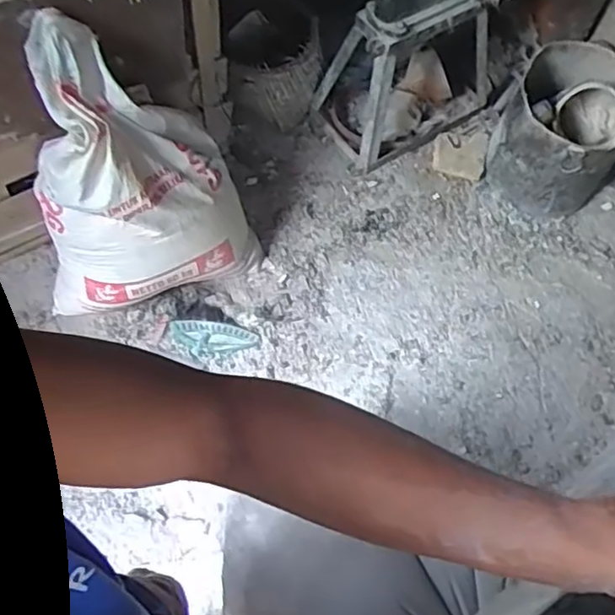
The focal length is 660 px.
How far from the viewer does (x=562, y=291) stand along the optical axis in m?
1.73

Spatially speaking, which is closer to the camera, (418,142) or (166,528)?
(166,528)

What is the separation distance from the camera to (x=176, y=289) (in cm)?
162.4

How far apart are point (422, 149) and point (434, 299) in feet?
1.56

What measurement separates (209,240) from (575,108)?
994 millimetres

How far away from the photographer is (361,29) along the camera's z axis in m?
1.61

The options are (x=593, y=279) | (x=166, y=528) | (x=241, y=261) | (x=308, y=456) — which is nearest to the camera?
(x=308, y=456)

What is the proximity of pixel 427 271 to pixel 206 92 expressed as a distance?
71.6 centimetres

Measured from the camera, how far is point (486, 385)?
161.3 cm

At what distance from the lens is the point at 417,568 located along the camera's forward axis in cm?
84.4

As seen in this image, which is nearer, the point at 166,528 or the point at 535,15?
the point at 166,528

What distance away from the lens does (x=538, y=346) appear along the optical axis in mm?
1652

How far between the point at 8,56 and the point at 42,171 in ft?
0.73

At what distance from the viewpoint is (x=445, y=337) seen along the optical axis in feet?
5.41

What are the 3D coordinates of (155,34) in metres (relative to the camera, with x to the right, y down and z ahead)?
(-0.297, -0.535, 1.289)

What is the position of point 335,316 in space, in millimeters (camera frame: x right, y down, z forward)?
(70, 23, 1657)

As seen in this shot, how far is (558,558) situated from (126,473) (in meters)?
0.22

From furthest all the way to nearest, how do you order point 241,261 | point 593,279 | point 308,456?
1. point 593,279
2. point 241,261
3. point 308,456

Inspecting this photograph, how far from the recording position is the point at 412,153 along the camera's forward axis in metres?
1.87

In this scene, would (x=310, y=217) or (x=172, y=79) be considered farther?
(x=310, y=217)

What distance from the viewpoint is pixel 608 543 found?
0.998ft

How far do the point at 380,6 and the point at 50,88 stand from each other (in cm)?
79.6

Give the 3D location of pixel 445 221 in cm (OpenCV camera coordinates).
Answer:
(38.5, -23.9, 183.1)
